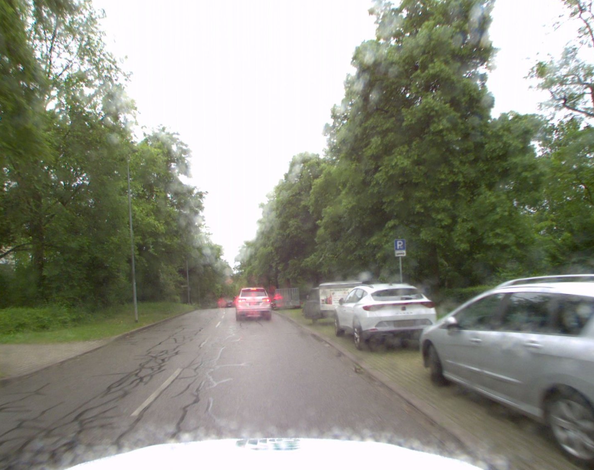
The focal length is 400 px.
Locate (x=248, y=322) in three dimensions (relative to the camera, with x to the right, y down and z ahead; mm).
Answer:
(-2375, 4070, 18453)

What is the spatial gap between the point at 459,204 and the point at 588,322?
14.7 m

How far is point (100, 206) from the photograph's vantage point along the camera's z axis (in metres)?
20.3

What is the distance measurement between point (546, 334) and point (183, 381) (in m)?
5.14

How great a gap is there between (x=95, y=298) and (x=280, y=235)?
24.9 meters

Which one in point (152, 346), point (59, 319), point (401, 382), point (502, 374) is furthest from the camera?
point (59, 319)

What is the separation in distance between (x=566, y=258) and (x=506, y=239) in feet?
29.4

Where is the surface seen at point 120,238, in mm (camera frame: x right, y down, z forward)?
(-8457, 154, 18496)

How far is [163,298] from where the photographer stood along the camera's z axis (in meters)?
39.0

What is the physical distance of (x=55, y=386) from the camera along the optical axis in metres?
6.56

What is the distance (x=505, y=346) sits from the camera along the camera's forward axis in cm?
423

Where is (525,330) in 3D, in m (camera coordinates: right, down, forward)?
(2.22, 0.94, 4.05)

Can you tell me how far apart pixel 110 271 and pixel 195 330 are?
647cm

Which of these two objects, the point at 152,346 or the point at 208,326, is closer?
the point at 152,346

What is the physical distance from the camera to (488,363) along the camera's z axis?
451 cm

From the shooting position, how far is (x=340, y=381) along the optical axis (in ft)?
20.8

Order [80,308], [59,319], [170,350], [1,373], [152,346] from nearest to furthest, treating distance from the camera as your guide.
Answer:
[1,373]
[170,350]
[152,346]
[59,319]
[80,308]

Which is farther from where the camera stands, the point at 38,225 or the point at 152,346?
the point at 38,225

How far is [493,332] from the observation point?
4.49 meters

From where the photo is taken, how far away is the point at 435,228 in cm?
1661

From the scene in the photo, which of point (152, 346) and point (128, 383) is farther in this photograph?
point (152, 346)

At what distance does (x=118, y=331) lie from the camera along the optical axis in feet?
49.2

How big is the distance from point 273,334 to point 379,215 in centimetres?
1101
